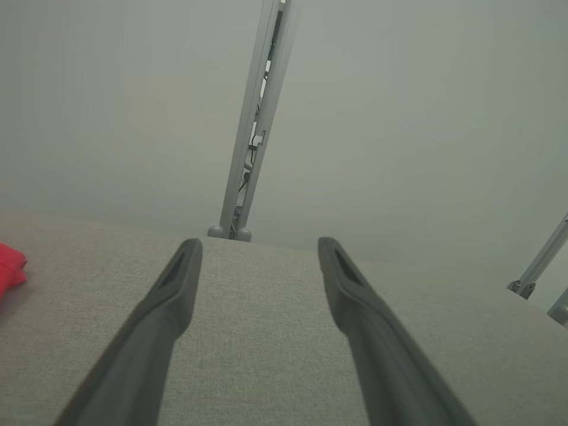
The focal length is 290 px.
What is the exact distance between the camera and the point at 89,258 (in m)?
0.32

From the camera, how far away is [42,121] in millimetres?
558

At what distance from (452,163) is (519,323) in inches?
17.51

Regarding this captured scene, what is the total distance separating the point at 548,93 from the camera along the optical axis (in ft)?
2.50

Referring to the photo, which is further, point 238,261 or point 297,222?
point 297,222

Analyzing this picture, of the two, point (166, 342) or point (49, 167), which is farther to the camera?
point (49, 167)

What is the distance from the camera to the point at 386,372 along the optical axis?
62 millimetres

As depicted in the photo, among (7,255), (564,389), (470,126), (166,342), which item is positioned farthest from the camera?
(470,126)

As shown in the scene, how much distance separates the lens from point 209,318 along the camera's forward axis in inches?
11.21

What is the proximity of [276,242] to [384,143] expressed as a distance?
1.232ft

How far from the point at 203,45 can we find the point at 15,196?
21.24 inches

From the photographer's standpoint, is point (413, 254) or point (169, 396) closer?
point (169, 396)

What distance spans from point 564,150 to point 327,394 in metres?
1.02

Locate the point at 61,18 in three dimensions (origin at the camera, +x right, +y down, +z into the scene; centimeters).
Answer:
(-40.8, -36.0, 48.8)

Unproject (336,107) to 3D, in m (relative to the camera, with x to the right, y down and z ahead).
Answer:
(0.121, -0.243, 0.679)

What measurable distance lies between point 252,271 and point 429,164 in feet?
2.02

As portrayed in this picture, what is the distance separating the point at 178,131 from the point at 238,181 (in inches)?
6.98

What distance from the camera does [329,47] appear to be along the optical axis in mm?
620

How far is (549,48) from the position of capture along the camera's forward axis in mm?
711

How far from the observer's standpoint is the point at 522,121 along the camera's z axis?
785 mm

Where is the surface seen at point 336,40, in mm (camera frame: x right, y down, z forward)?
(112, -366, 618)

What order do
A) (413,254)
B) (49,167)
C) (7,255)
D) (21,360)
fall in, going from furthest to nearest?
1. (413,254)
2. (49,167)
3. (7,255)
4. (21,360)

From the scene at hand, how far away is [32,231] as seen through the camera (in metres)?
0.34
